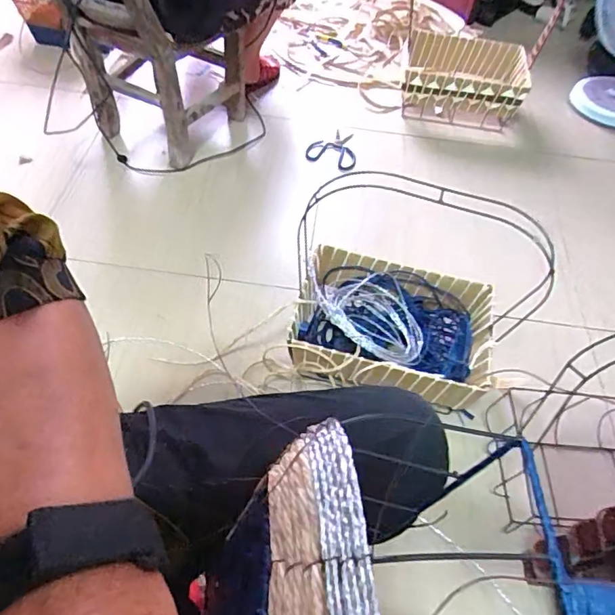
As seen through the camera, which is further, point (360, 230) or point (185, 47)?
point (185, 47)

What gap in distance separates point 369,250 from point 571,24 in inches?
63.45

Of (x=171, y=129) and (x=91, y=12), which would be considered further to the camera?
(x=171, y=129)

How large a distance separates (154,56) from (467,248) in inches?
28.98

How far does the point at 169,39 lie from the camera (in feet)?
3.365

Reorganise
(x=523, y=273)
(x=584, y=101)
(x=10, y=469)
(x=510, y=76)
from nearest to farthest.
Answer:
(x=10, y=469) → (x=523, y=273) → (x=510, y=76) → (x=584, y=101)

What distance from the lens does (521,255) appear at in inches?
34.03

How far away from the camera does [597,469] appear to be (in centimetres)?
88.9

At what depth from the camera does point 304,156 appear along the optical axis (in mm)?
1322

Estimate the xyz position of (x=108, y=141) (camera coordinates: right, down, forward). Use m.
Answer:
(-0.507, -0.424, 1.272)

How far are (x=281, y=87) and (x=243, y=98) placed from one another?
21.0 cm

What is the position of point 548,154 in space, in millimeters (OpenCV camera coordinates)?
(701, -447, 1451)

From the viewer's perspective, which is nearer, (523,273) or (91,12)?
(523,273)

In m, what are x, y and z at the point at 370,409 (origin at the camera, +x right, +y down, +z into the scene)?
(0.057, 0.093, 0.456)

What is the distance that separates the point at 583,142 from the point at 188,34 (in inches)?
43.52

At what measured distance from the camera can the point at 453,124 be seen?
147.0cm

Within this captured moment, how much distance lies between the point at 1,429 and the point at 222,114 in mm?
1241

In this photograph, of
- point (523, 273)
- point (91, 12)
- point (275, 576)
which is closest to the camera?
point (275, 576)

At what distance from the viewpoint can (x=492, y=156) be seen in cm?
145.9

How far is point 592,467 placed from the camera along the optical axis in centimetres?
89.2

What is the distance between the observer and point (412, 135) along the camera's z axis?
1447 mm

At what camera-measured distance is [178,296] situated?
100.2 centimetres

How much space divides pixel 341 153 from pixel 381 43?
580mm
